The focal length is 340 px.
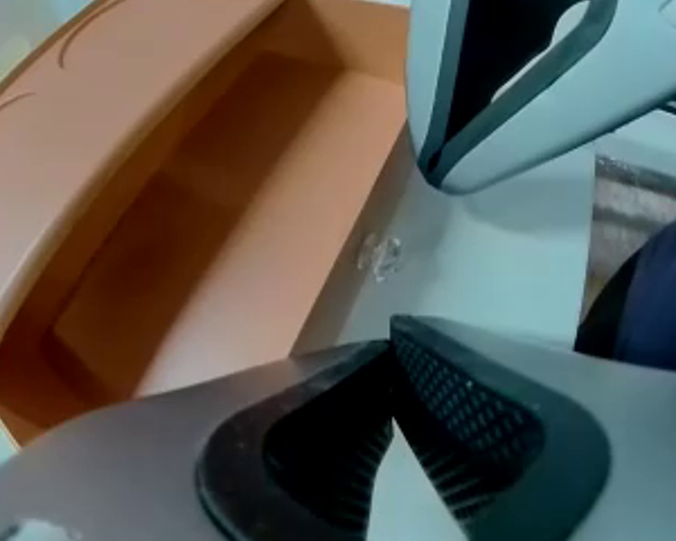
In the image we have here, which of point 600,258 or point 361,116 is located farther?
point 600,258

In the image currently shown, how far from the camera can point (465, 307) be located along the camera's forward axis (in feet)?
0.470

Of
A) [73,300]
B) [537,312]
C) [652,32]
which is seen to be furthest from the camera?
[73,300]

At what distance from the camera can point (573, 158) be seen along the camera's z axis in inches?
6.06

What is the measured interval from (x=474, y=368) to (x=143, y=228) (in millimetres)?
167

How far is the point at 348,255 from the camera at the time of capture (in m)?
0.143

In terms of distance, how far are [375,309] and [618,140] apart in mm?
1296

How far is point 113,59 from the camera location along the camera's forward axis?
5.38 inches

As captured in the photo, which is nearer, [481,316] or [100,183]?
[100,183]

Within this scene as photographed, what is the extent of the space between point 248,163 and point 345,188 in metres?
0.056

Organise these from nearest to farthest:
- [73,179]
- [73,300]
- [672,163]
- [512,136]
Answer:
[512,136]
[73,179]
[73,300]
[672,163]

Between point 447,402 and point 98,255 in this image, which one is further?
point 98,255

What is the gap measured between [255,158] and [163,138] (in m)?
0.056

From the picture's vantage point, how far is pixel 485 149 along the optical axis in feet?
0.293

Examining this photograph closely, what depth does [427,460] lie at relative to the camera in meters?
0.104

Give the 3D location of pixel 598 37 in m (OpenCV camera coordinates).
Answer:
(0.061, -0.050, 0.053)

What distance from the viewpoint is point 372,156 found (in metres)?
0.169

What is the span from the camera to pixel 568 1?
73mm

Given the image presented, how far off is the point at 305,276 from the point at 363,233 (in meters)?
0.034

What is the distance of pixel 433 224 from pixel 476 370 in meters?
0.093

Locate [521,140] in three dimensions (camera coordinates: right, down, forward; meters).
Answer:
(0.051, -0.033, 0.080)

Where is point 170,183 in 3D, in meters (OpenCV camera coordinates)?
(-0.094, -0.044, 0.177)

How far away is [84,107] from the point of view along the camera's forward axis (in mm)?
127
